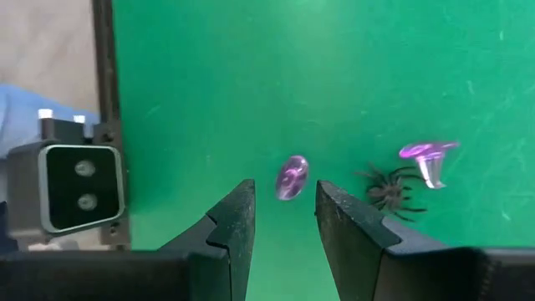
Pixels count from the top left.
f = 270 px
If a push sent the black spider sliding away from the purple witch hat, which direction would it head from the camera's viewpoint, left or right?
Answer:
right
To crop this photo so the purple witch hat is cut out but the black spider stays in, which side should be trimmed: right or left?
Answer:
left
